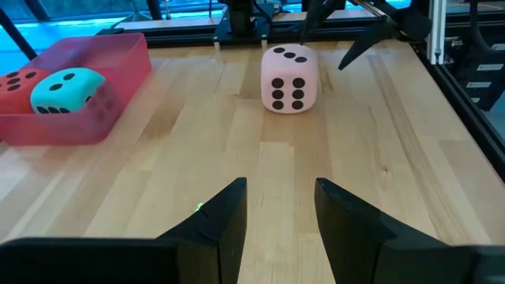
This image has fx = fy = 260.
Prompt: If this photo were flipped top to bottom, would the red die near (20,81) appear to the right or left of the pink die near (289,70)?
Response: left

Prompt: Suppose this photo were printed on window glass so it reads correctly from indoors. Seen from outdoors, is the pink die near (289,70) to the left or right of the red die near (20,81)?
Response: left

